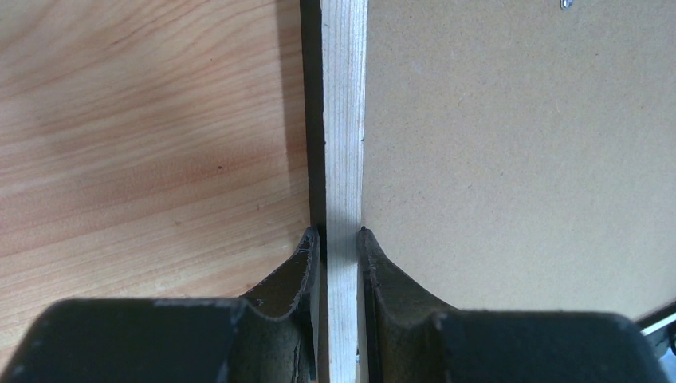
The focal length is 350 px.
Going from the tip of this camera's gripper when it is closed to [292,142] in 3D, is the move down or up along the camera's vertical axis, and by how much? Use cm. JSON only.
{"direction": "up", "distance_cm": 3.8}

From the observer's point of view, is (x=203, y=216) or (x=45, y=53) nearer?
(x=45, y=53)

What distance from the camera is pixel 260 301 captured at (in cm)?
7.4

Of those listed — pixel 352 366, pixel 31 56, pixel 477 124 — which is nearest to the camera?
pixel 31 56

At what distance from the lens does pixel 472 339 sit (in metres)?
0.032

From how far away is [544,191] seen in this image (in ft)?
0.689

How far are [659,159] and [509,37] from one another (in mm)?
186

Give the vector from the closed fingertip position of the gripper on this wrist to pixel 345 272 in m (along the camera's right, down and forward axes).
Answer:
(0.002, 0.018, 0.009)

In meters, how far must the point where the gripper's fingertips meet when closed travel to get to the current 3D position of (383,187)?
0.029

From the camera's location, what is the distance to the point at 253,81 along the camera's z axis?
0.393 feet

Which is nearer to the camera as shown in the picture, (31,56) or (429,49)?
(31,56)

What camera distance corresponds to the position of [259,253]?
5.95 inches

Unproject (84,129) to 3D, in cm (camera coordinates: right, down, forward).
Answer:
(-8.1, -2.0, 10.6)

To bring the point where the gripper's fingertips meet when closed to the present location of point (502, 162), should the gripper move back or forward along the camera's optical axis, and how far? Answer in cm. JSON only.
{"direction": "forward", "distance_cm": 3.4}

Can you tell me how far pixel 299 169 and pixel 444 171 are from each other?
0.073 m

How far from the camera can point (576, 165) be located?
0.694ft

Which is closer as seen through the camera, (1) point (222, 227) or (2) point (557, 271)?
(1) point (222, 227)

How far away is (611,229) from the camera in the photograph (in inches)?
10.45

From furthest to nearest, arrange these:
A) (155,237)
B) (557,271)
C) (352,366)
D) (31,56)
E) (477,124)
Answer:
(557,271) → (352,366) → (477,124) → (155,237) → (31,56)

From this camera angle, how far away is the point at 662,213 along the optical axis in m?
0.283

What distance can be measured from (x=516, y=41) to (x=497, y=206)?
0.291 ft

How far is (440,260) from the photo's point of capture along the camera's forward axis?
0.650 feet

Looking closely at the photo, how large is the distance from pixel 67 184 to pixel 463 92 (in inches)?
6.08

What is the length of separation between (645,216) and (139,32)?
35.7 cm

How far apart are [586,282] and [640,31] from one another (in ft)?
0.653

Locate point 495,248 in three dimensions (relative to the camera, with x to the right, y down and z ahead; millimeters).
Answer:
(95, 34, 216)

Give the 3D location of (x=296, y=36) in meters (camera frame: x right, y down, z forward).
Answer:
(-0.016, -0.055, 0.119)
